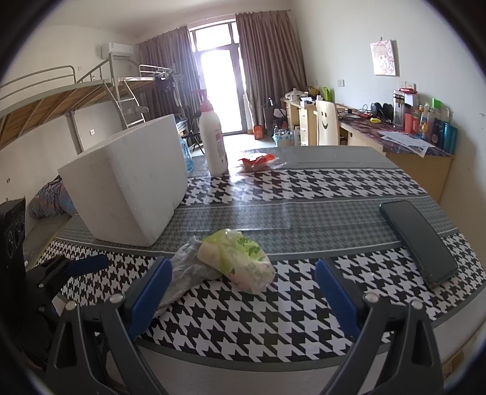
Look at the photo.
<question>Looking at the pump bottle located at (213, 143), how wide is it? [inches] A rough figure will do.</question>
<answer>~2 inches</answer>
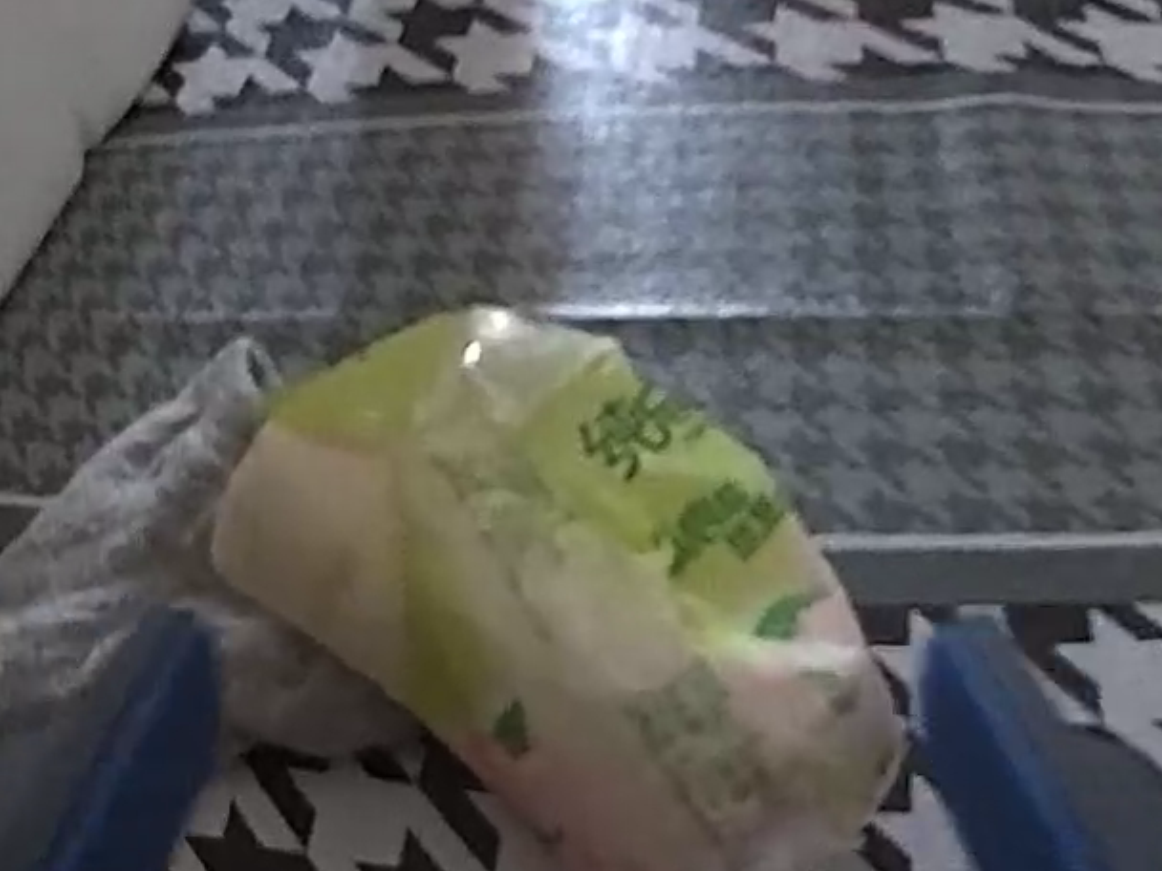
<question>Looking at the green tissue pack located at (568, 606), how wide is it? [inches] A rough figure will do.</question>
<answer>~2 inches</answer>
